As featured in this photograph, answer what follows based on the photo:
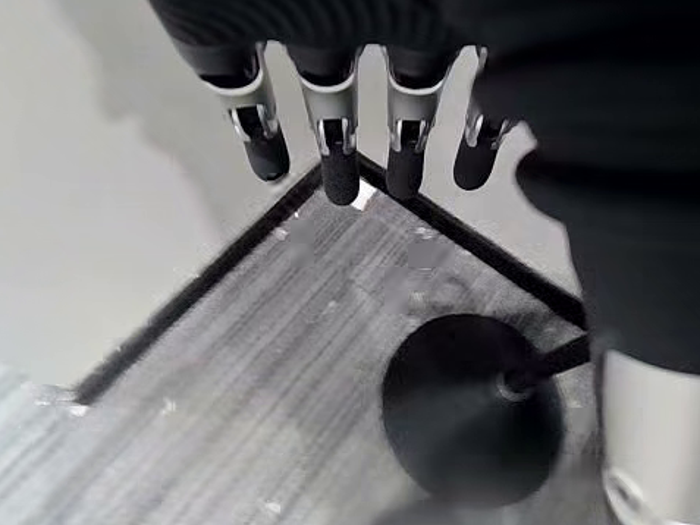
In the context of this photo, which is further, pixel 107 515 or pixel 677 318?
pixel 107 515

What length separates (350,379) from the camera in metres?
0.674

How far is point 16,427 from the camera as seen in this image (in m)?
0.644

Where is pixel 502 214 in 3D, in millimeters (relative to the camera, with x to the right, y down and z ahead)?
(244, -76, 724)

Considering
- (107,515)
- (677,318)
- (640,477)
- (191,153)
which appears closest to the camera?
(677,318)

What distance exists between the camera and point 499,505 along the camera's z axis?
2.023ft

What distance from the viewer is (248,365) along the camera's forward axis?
67.7 centimetres

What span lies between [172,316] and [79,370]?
13.4 cm

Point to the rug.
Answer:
[184, 449]

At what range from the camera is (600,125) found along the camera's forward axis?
57 mm

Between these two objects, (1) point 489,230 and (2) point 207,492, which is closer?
(2) point 207,492

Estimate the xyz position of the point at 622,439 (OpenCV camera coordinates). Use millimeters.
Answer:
(52, 34, 85)

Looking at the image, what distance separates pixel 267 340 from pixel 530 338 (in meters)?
0.408

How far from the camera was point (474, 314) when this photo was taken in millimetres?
718

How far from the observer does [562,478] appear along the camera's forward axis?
0.639 meters

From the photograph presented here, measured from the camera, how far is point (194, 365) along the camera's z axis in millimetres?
675

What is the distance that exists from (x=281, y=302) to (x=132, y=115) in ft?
1.211

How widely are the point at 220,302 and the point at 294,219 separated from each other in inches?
7.07
